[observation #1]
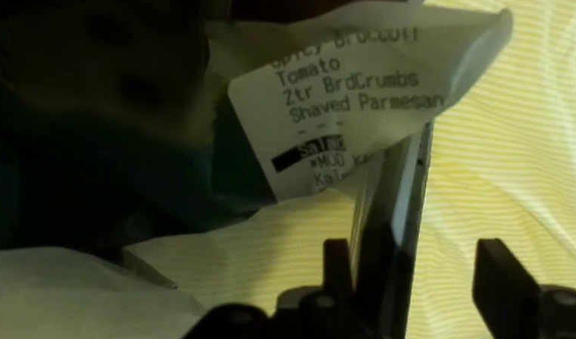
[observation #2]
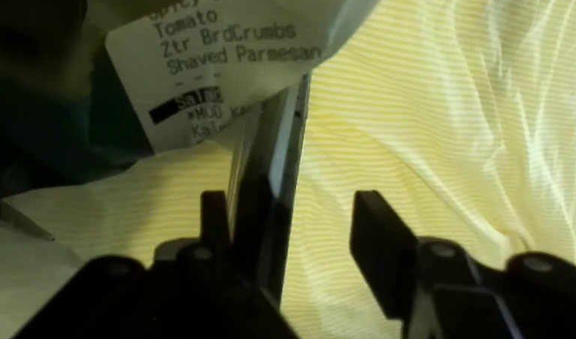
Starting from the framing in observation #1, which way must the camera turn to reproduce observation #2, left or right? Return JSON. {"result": "right"}
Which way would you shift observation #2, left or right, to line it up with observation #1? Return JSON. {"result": "right"}
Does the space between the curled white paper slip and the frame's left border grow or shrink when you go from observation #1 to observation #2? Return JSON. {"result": "shrink"}
